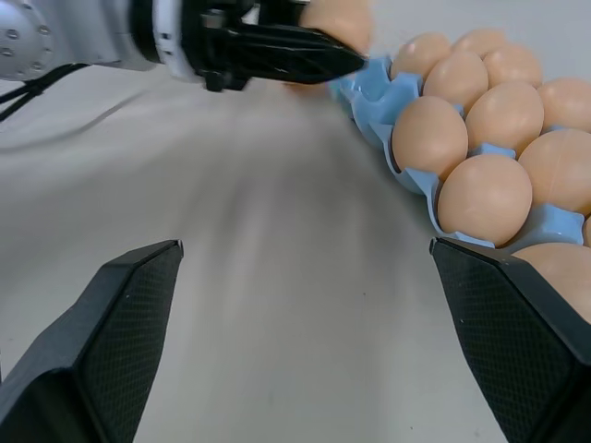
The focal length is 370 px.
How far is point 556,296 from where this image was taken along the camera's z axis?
66 mm

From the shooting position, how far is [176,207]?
23.4 centimetres

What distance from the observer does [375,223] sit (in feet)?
0.71

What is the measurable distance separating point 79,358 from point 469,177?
17.2 centimetres

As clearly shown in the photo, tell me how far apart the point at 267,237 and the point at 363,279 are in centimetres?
6.0

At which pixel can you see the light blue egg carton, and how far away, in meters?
(369,97), 0.263 meters

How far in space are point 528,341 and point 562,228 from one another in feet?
0.43

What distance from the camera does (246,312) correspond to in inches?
7.30

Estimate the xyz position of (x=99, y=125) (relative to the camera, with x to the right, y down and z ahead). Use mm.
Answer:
(-156, -78, 294)

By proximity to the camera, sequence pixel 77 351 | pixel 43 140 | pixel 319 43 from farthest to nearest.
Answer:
pixel 43 140
pixel 319 43
pixel 77 351

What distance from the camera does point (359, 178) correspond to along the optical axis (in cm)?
24.3

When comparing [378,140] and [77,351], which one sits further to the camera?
[378,140]

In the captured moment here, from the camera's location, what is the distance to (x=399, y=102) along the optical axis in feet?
0.82

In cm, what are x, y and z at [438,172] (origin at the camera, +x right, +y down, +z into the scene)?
(7.9, -2.6, 19.4)

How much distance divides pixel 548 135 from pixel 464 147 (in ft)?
0.14

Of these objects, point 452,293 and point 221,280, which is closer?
point 452,293

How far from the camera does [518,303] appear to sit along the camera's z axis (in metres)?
0.07

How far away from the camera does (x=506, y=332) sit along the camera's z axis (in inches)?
2.72
